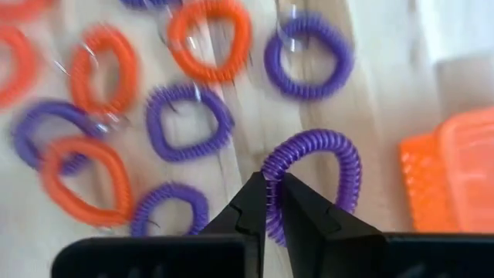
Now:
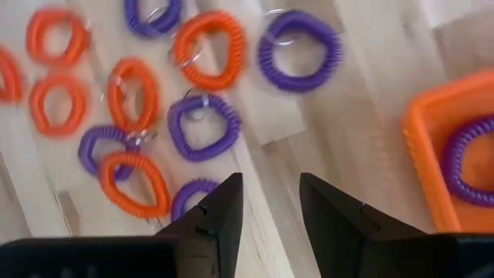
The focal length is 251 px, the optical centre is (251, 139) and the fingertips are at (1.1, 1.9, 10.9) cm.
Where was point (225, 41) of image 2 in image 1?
[229, 31]
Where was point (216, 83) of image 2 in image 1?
[212, 74]
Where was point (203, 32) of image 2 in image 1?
[205, 17]
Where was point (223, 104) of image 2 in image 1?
[217, 100]
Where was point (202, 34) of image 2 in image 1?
[204, 19]
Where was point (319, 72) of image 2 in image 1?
[327, 82]
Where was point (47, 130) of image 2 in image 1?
out of view
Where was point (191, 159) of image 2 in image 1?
[167, 158]
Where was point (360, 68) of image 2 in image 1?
[366, 87]
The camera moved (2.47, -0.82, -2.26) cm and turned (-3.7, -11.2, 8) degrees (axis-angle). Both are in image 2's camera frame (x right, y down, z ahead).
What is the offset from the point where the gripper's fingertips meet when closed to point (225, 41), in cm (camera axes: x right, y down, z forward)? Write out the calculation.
Match in image 1: (229, 31)
Lens distortion: small
Corrected for the turn = (229, 31) rotated by (3.7, 11.2, -8) degrees = (262, 13)
Parallax in x = 262 − 225 = 37 px
Pixels from centre = 262 − 251 = 11 px
Depth = (focal length × move right − pixels from centre × move ahead) / parallax = (251 × 2.47 − 11 × (-2.26)) / 37 = (619.97 − (-24.86)) / 37 = 644.83 / 37 = 17.4 cm
Right of the camera = (x − centre x) × depth / focal length = (225 − 251) × 17.4 / 251 = -1.8 cm
Down from the camera = (y − centre y) × depth / focal length = (41 − 139) × 17.4 / 251 = -6.8 cm
Offset = (right, down, depth) − fingertips = (-1.8, -6.8, 17.4) − (1.1, 1.9, 10.9) = (-2.9, -8.7, 6.5) cm
Between the fingers? no
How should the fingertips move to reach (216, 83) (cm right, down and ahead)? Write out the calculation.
Match in image 1: (212, 74)
Lens distortion: small
Corrected for the turn = (212, 74) rotated by (3.7, 11.2, -8) degrees = (251, 60)
Parallax in x = 251 − 216 = 35 px
Pixels from centre = 251 − 251 = 0 px
Depth = (focal length × move right − pixels from centre × move ahead) / parallax = (251 × 2.47 − 0 × (-2.26)) / 35 = (619.97 − 0) / 35 = 619.97 / 35 = 17.7 cm
Right of the camera = (x − centre x) × depth / focal length = (216 − 251) × 17.7 / 251 = -2.5 cm
Down from the camera = (y − centre y) × depth / focal length = (83 − 139) × 17.7 / 251 = -3.9 cm
Offset = (right, down, depth) − fingertips = (-2.5, -3.9, 17.7) − (1.1, 1.9, 10.9) = (-3.6, -5.8, 6.8) cm
Between the fingers? no
